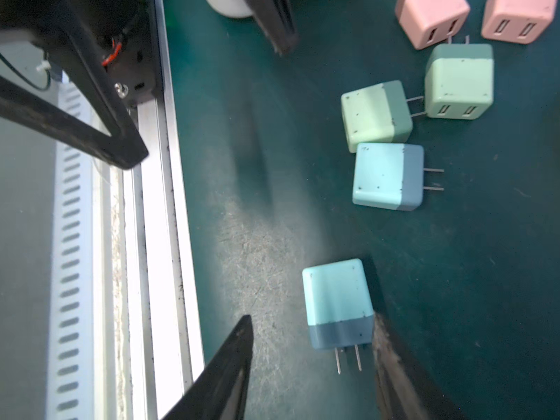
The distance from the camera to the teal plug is 14.8 centimetres.
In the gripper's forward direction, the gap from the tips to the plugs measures 9.0 centimetres.
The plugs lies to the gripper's right.
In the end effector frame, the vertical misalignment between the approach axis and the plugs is 2.9 centimetres up.
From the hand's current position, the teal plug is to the right.
